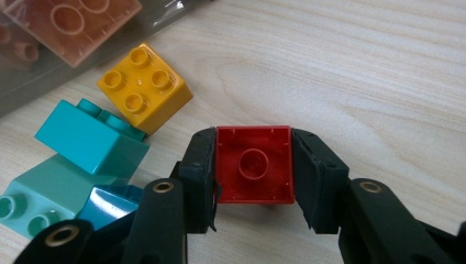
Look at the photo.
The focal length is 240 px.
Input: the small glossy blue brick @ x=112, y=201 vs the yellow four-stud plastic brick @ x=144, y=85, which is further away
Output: The yellow four-stud plastic brick
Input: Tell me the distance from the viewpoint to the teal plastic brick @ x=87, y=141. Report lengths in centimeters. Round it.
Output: ~10 centimeters
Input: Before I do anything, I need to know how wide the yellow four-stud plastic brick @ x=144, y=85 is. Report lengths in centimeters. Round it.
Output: ~3 centimeters
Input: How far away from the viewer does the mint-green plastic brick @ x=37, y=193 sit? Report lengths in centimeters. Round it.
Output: ~9 centimeters
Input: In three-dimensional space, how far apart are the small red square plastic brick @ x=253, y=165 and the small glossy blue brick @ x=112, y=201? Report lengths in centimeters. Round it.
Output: ~5 centimeters
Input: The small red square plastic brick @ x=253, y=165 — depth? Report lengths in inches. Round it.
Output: ~4 inches
